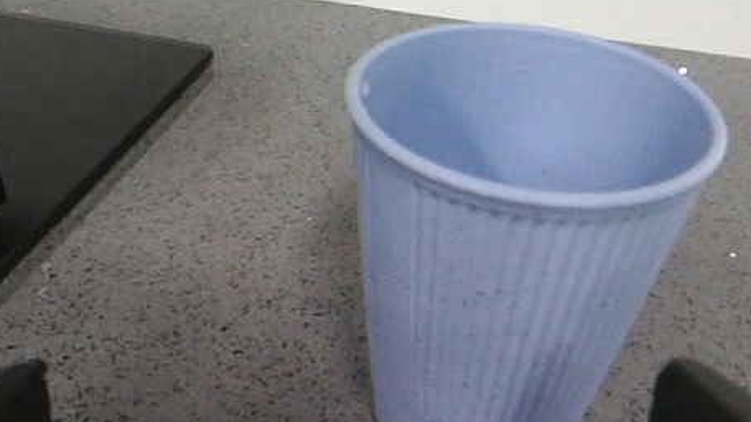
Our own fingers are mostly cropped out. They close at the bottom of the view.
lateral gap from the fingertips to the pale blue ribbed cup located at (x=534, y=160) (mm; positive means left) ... -48
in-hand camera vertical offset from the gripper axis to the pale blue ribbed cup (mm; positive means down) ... -3
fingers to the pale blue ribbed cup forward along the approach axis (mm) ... 112
